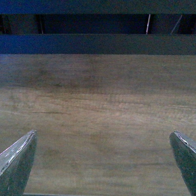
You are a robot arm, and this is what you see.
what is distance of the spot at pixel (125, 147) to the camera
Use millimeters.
Looks like 334 millimeters.
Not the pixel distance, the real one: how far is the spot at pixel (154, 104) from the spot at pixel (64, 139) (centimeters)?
It comes to 18.5 centimeters.
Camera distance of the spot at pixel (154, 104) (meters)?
It's roughly 0.288 meters from the lens.
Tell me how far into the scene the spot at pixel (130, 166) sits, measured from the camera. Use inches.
About 14.2 inches from the camera.
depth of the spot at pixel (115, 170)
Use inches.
About 14.6 inches.
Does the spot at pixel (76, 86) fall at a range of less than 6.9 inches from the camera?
no
